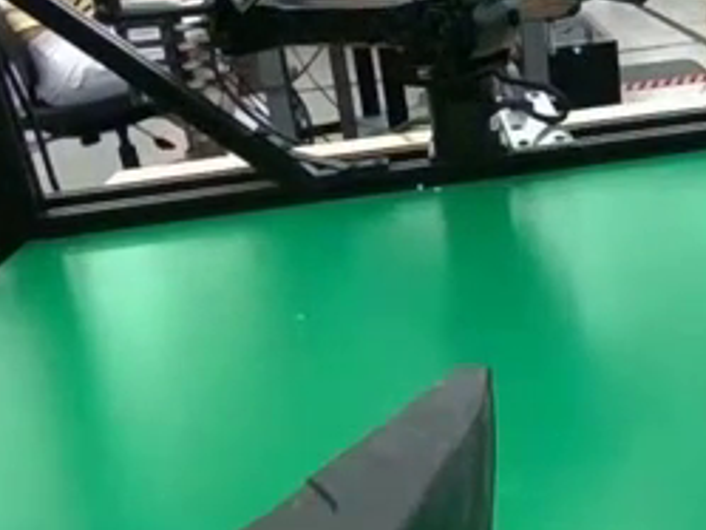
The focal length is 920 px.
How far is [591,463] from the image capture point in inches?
15.46

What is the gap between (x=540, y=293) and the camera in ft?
1.83

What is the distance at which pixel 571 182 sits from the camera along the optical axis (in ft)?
2.40

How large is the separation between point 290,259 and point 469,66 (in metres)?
0.21

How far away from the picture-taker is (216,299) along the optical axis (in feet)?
2.14

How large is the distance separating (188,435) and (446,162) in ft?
1.19

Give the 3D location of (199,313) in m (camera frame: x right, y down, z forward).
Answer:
(-0.095, 0.031, 0.632)

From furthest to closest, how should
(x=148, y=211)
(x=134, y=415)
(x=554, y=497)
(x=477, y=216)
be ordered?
1. (x=148, y=211)
2. (x=477, y=216)
3. (x=134, y=415)
4. (x=554, y=497)

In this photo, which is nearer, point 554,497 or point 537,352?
point 554,497

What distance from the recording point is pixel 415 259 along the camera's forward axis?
648 mm

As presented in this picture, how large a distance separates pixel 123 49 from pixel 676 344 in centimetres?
50.9

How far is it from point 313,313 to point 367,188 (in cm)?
22.6

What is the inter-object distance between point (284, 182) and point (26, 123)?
0.21 m

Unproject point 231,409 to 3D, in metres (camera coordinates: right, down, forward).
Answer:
(-0.061, 0.076, 0.510)

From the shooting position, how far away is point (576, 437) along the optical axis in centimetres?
41.3

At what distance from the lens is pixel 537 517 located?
0.37 m

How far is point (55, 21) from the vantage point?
0.76 meters

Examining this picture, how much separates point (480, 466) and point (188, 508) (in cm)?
36.4

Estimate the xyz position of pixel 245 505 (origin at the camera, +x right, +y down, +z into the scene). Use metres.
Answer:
(-0.044, 0.106, 0.424)

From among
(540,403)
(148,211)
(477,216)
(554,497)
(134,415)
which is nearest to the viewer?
(554,497)

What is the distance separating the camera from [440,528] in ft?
0.24

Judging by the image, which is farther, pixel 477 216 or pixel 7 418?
pixel 477 216

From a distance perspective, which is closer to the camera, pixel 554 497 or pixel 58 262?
pixel 554 497
